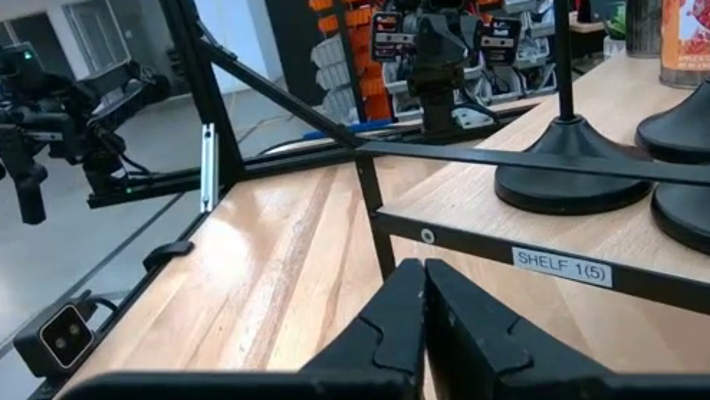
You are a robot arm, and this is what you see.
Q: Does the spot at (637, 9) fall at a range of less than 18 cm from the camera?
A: no
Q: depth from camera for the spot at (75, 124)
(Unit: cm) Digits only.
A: 81.3
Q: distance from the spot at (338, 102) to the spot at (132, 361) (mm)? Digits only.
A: 3217
